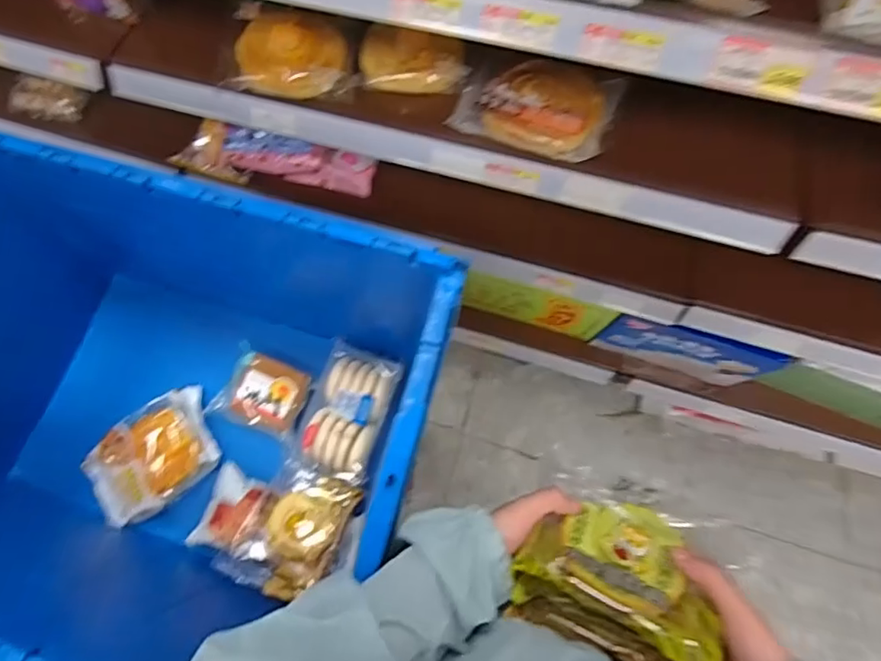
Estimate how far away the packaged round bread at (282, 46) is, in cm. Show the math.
Endpoints: (231, 51), (352, 51)
Real size ~ 15.7 cm
Apparent size = 352 - 231 = 121 px
Focal length ~ 540 px
Distance from the camera = focal length * real size / apparent size = 540 * 15.7 / 121 = 70.1 cm
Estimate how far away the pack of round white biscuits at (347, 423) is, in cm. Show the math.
Endpoints: (367, 352), (323, 474)
Real size ~ 17.7 cm
Apparent size = sqrt((367 - 323)**2 + (474 - 352)**2) = 130 px
Distance from the camera = focal length * real size / apparent size = 540 * 17.7 / 130 = 73.5 cm
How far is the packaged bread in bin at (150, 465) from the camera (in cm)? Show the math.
Endpoints: (94, 496), (205, 424)
Real size ~ 18.8 cm
Apparent size = sqrt((205 - 94)**2 + (496 - 424)**2) = 132 px
Distance from the camera = focal length * real size / apparent size = 540 * 18.8 / 132 = 76.9 cm
